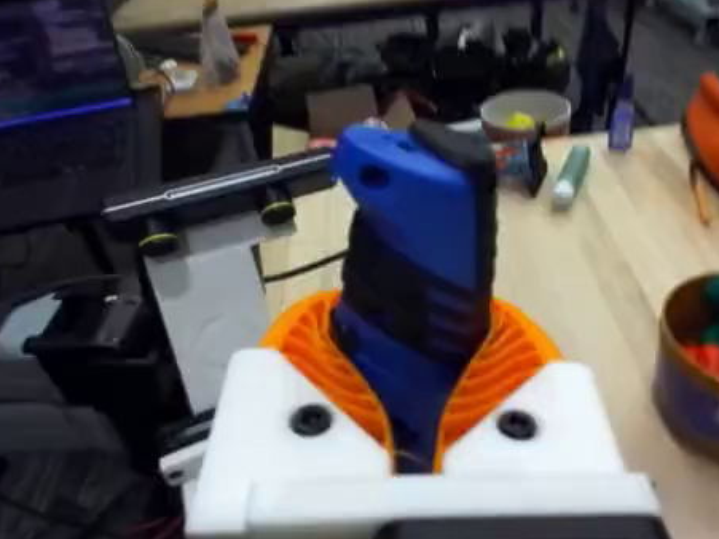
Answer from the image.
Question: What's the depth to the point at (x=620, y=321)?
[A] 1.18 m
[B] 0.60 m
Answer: B

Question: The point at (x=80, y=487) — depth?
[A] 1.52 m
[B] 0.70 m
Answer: A

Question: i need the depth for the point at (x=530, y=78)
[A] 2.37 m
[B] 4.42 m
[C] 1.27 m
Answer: A

